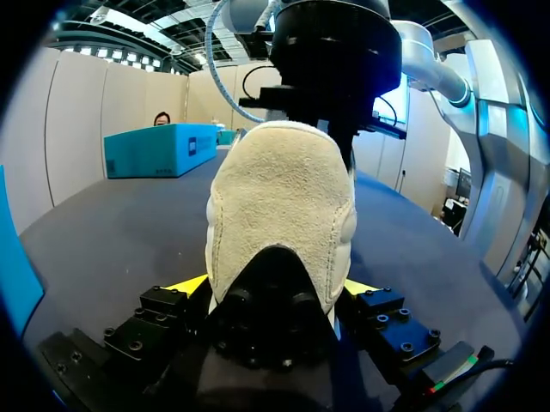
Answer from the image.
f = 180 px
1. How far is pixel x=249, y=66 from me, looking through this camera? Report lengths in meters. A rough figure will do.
Close to 1.91 m.
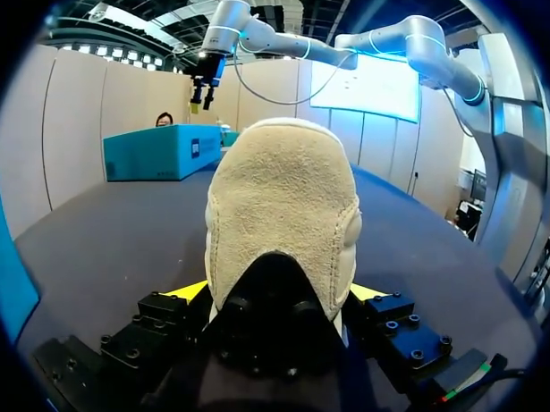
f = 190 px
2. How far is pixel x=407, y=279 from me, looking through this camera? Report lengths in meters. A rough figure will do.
Close to 0.15 m.
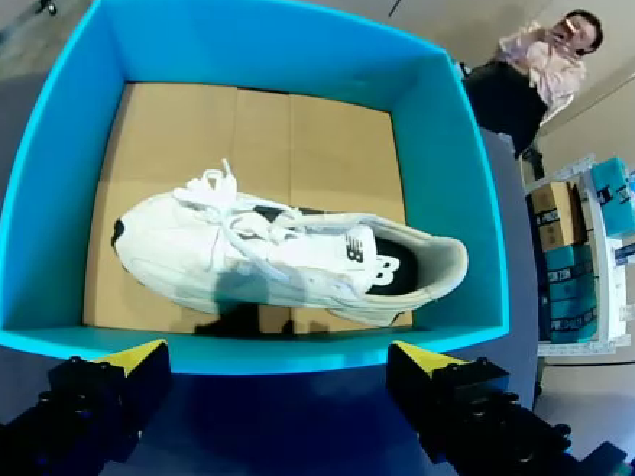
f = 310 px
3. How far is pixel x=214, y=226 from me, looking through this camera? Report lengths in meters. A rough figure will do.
Close to 0.22 m.
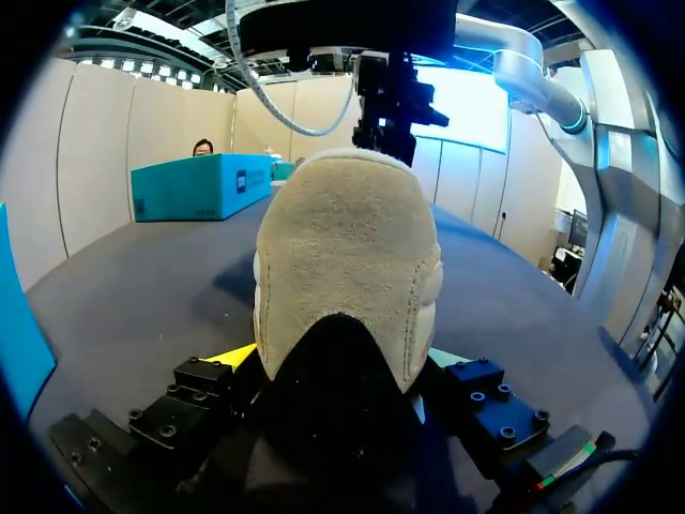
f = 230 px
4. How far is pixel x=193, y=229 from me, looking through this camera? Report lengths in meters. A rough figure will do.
Close to 0.36 m.
